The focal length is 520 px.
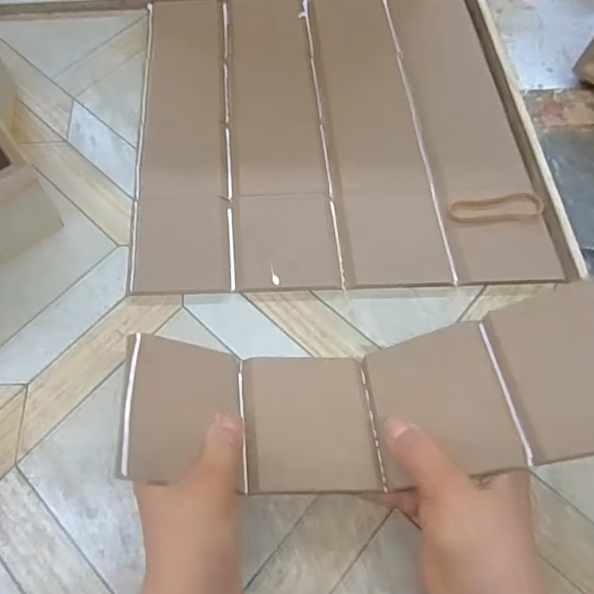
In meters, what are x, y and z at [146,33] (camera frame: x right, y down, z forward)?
(-0.159, -0.281, 0.508)

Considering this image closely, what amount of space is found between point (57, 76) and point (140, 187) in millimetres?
176

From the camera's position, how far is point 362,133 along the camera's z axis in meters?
0.478

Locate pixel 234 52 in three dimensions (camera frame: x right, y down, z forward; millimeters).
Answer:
(-63, -252, 505)

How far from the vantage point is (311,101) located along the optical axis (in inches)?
19.34

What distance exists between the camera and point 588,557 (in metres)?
0.369

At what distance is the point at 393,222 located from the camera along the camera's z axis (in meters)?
0.445

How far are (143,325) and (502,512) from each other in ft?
0.836

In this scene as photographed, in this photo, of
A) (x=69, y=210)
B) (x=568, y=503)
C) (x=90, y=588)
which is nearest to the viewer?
(x=90, y=588)

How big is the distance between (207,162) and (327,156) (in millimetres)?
108

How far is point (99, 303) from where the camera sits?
39.6cm

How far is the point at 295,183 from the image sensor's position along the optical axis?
1.482 ft

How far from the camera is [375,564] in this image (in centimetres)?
35.5

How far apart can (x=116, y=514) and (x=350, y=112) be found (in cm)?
38.8

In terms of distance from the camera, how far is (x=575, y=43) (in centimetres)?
56.0

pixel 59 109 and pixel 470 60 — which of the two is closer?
pixel 59 109

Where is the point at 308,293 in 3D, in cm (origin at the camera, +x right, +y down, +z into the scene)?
(0.7, -0.5, 41.9)

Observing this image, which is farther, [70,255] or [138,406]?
[70,255]

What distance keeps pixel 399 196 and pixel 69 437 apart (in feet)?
1.063

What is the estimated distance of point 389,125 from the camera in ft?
1.591

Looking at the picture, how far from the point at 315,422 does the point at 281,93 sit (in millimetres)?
312

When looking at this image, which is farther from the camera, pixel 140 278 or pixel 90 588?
pixel 140 278

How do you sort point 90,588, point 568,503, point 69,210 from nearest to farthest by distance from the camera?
point 90,588, point 568,503, point 69,210
